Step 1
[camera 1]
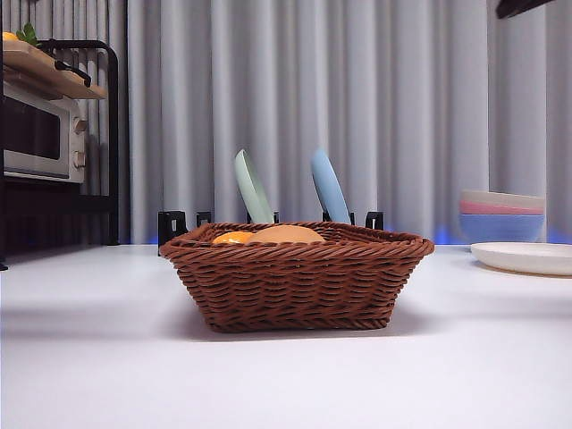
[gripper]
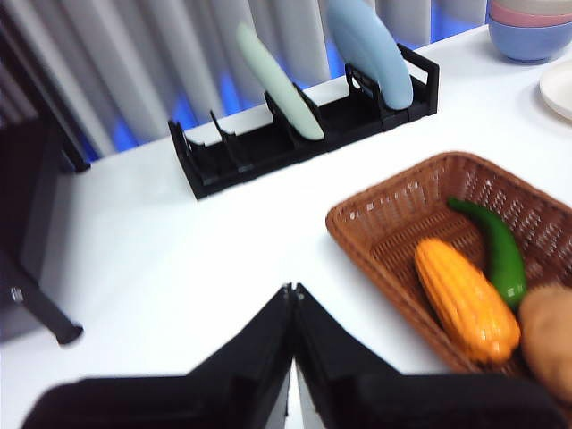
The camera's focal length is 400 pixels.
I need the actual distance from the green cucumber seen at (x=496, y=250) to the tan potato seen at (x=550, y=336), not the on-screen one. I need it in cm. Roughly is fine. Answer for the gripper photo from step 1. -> 11 cm
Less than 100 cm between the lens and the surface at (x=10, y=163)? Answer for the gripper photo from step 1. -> yes
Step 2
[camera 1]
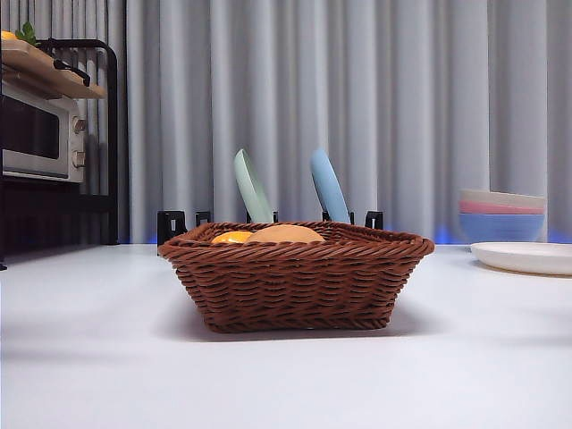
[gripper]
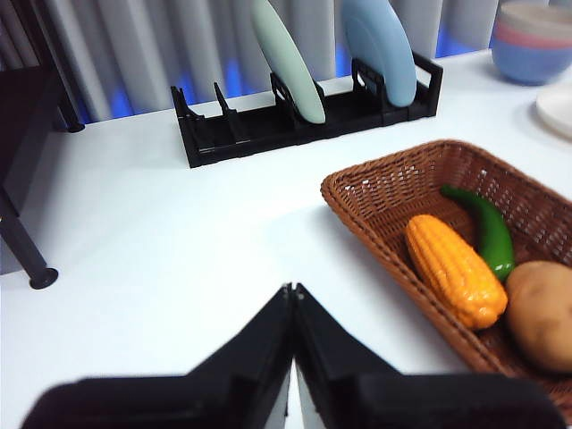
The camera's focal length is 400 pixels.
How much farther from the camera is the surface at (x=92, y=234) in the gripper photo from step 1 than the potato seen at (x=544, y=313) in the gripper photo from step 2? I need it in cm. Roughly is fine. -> 30 cm
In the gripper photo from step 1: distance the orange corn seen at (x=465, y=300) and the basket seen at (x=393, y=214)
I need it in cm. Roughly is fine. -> 15 cm
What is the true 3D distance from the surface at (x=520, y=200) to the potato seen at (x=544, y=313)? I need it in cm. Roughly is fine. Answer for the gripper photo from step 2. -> 16 cm
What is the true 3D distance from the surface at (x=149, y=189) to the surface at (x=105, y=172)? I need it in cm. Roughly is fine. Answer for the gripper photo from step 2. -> 9 cm
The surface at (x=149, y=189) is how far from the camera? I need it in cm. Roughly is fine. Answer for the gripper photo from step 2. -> 56 cm
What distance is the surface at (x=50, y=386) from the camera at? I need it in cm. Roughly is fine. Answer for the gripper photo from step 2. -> 34 cm
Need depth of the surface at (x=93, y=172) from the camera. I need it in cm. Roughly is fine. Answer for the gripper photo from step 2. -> 60 cm
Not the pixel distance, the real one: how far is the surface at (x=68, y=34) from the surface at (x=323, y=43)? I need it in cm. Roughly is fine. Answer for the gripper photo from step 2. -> 44 cm
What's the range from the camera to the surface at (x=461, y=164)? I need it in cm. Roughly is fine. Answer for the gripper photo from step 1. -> 47 cm
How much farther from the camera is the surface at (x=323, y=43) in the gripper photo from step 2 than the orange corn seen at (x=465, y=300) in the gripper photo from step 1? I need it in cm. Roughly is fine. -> 46 cm
